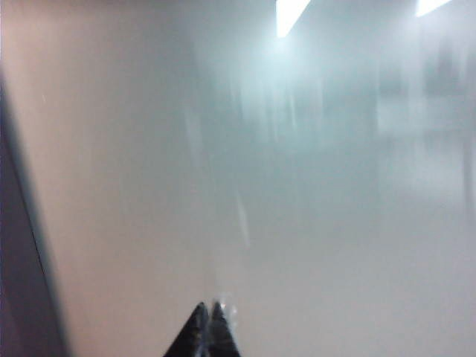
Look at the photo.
gripper lateral delta to the bright light strip at 289,13 = Right: 5 cm
the bright light strip at 289,13 along-axis offset from the jaw tips = 30 cm
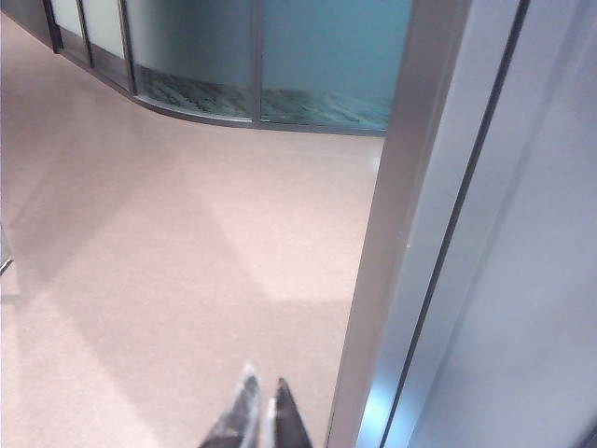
gripper lateral delta to the silver frame post at 392,243 = Right: 6 cm
the silver frame post at 392,243 along-axis offset from the jaw tips = 17 cm
